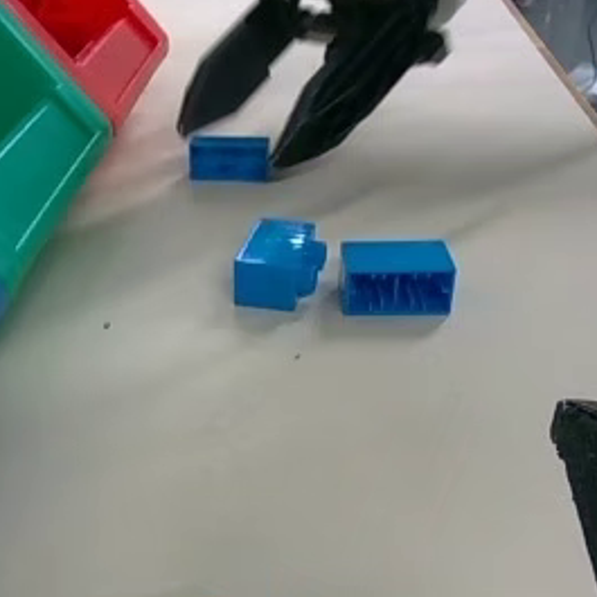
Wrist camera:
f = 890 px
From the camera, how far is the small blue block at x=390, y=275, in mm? Around 272 mm.
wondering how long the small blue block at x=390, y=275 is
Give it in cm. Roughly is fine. close to 3 cm
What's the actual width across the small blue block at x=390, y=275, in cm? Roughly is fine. Approximately 2 cm.
